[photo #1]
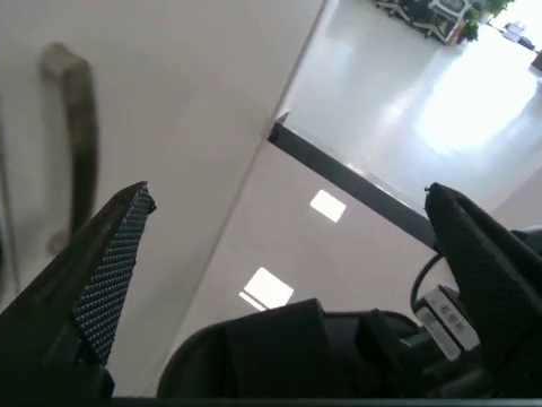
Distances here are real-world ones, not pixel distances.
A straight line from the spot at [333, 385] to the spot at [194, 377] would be 9.5 centimeters long.
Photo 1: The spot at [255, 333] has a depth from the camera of 26.4 centimeters.
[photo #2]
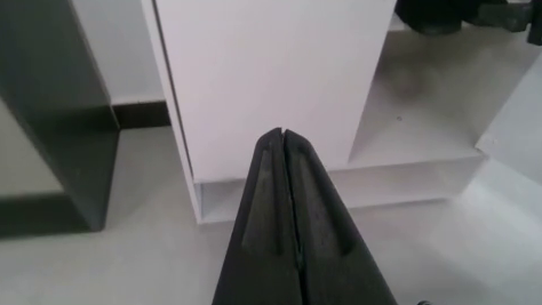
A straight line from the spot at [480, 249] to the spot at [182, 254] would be 50.4 centimeters long.
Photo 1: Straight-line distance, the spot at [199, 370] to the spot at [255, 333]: 4.6 centimeters.
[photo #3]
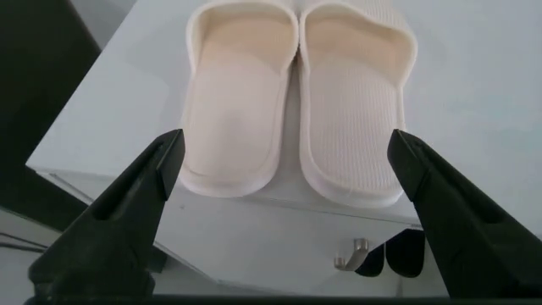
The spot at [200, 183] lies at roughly 22.6 centimeters from the camera.
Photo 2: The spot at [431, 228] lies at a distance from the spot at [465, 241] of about 5.9 centimeters.
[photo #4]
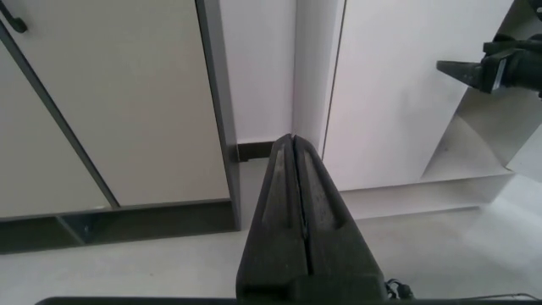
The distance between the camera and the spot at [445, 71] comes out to 40.4 centimeters.
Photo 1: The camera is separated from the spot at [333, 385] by 24.7 centimeters.
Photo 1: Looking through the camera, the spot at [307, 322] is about 27.0 centimeters away.
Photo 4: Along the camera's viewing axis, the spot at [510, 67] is 32.7 centimeters out.
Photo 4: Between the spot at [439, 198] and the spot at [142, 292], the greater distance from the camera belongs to the spot at [439, 198].
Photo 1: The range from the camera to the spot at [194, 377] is 25.2 centimeters.
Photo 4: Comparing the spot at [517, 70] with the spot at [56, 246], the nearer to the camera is the spot at [517, 70].
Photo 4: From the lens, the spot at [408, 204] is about 69.3 centimeters away.
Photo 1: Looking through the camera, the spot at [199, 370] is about 25.5 centimeters away.
